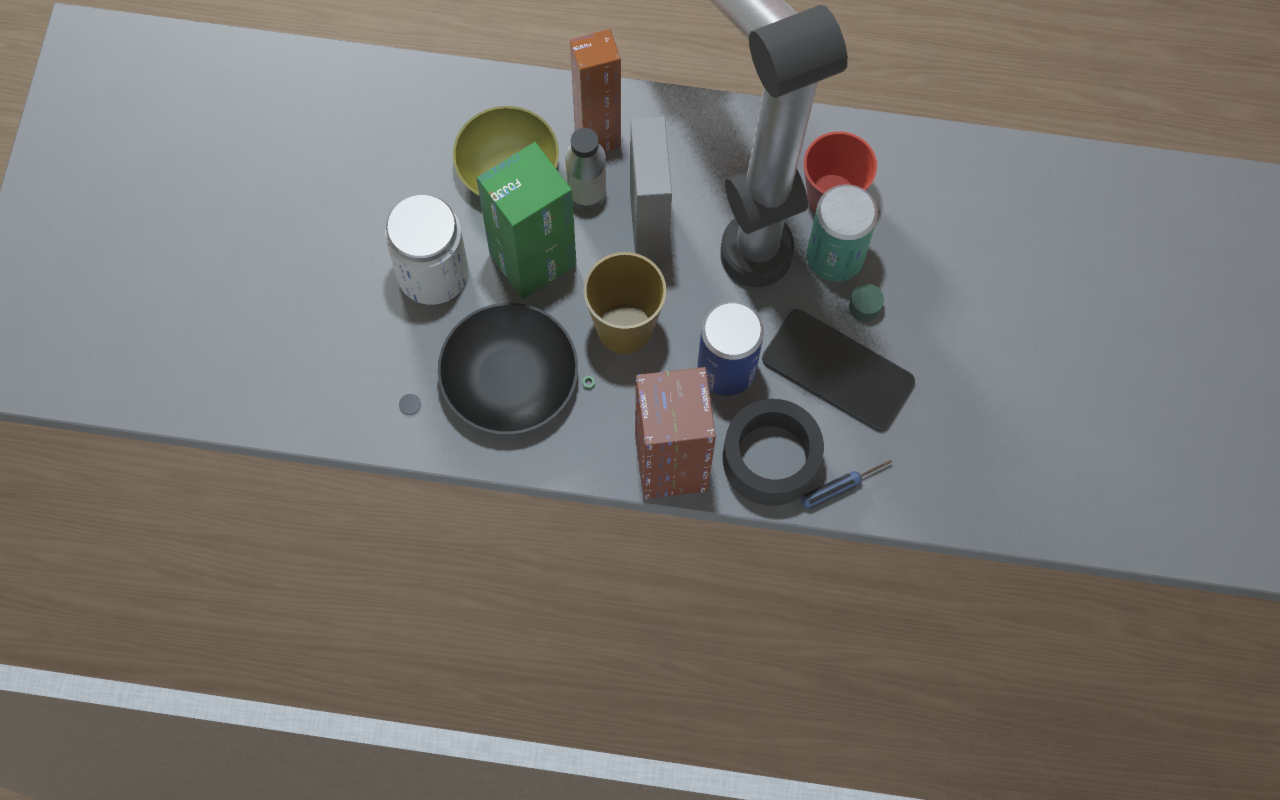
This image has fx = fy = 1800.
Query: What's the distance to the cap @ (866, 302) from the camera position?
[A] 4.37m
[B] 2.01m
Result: B
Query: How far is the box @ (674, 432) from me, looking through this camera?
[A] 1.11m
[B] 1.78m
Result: B
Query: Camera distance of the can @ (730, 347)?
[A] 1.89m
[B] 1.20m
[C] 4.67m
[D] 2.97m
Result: A
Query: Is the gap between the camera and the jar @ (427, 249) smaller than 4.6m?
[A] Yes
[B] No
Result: A
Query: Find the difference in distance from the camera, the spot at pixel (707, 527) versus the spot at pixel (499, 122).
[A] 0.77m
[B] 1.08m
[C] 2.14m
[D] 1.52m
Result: A
